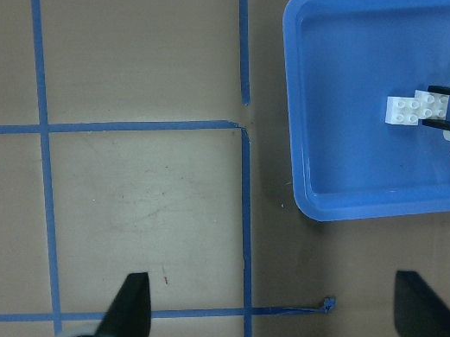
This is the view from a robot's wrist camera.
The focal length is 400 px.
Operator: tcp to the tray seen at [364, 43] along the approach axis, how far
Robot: Roughly 334 mm.
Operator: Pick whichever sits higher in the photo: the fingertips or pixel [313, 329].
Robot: In the photo, the fingertips appear higher than pixel [313, 329].
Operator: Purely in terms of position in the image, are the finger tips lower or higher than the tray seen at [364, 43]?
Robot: In the image, the finger tips appear lower than the tray seen at [364, 43].
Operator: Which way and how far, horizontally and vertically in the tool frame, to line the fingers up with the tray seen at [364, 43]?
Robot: Aligning the claw with the tray seen at [364, 43] in the tool frame takes 130 mm right and 126 mm up.
